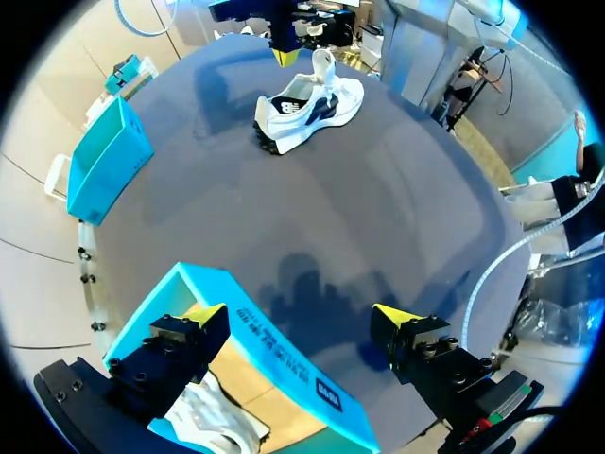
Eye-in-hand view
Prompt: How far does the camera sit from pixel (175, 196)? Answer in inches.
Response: 15 inches

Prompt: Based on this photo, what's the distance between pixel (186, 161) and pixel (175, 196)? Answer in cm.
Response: 9 centimetres

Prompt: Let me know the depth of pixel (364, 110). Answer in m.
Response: 0.42 metres

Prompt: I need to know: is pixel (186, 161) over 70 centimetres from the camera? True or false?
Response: false

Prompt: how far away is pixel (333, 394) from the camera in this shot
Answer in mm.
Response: 225 millimetres

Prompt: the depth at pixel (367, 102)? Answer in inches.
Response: 17 inches

